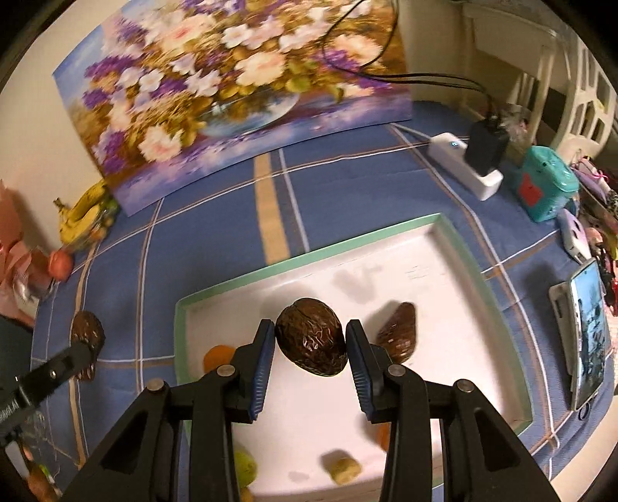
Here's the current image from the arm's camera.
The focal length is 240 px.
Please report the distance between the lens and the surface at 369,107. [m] 0.324 m
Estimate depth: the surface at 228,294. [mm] 232 mm
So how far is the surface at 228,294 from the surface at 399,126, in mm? 376 mm
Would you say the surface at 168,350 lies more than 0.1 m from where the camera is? yes
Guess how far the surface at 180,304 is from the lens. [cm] 21.9 cm
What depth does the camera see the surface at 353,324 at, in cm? 11.0 cm
